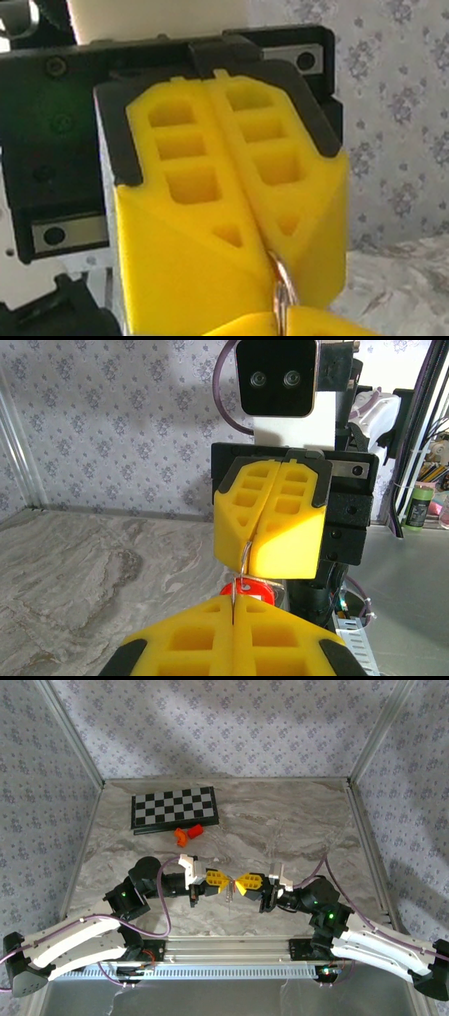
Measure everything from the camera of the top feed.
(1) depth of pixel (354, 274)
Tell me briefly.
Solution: From the lens, pixel (354, 274) is about 725 mm away.
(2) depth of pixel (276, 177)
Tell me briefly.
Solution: From the lens, pixel (276, 177) is about 136 mm away.
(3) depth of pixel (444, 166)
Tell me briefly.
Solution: From the lens, pixel (444, 166) is about 823 mm away.
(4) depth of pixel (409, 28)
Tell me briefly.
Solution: From the lens, pixel (409, 28) is about 752 mm away.
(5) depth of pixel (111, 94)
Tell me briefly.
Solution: From the lens, pixel (111, 94) is about 152 mm away.
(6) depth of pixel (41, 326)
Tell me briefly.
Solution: From the lens, pixel (41, 326) is about 431 mm away.
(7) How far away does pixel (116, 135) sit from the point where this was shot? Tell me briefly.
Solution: Looking through the camera, pixel (116, 135) is about 139 mm away.
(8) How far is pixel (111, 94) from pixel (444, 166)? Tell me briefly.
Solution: distance from pixel (111, 94) to pixel (444, 166) is roughly 744 mm
